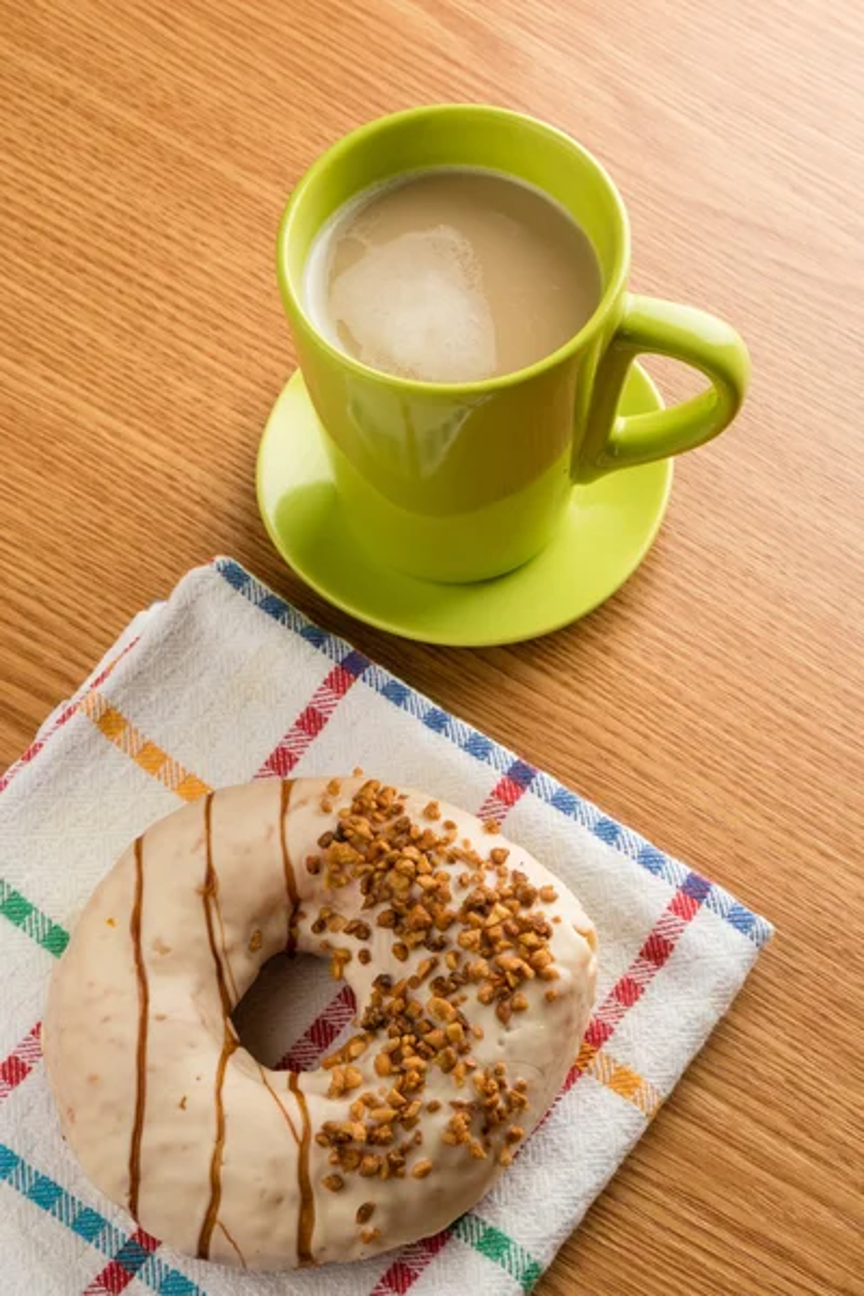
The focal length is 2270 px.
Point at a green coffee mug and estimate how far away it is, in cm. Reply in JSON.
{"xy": [508, 424], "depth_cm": 44.6}
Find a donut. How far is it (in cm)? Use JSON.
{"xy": [376, 1094], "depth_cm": 44.8}
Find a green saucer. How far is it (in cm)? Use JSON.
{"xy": [456, 608], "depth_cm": 50.4}
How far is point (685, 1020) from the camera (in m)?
0.47
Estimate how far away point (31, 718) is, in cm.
50.6
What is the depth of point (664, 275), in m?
0.54
